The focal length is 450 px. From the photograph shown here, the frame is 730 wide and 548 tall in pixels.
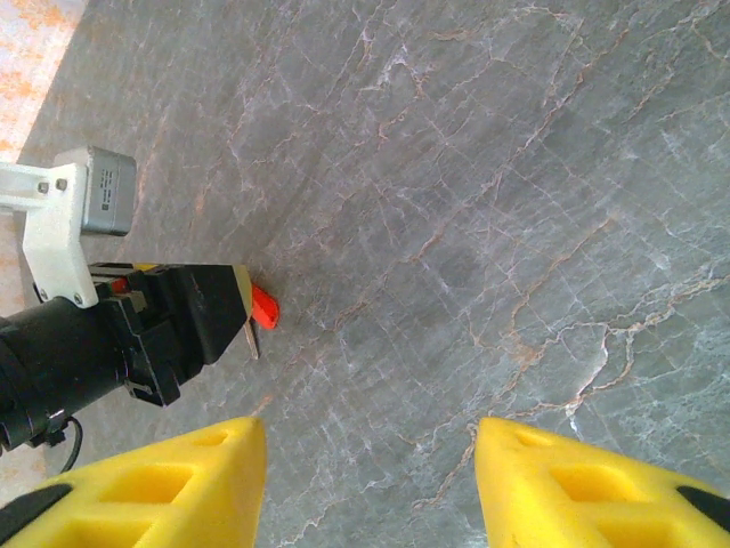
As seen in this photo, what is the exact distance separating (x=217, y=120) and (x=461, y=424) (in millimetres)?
286

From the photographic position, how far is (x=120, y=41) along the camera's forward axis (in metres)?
0.468

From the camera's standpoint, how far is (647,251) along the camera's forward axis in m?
0.165

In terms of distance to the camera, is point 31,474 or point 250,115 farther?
point 31,474

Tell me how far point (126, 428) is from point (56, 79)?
0.480 metres

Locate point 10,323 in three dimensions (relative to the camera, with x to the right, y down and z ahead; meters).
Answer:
(-0.162, 0.024, 0.200)

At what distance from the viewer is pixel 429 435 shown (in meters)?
0.227

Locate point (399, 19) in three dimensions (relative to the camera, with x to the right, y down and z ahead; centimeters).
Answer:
(1.6, -13.4, 23.7)

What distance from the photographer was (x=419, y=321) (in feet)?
0.756

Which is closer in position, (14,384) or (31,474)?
(14,384)

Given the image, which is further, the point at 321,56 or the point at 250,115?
the point at 250,115

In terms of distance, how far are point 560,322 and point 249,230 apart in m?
0.223

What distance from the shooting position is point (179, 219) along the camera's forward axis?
1.276 feet

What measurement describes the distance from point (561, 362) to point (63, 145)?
0.665 m

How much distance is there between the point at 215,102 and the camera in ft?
1.153

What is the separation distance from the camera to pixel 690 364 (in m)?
0.157

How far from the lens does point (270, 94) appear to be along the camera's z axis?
0.307m

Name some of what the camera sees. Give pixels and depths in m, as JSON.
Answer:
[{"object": "tag", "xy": [264, 308], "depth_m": 0.305}]
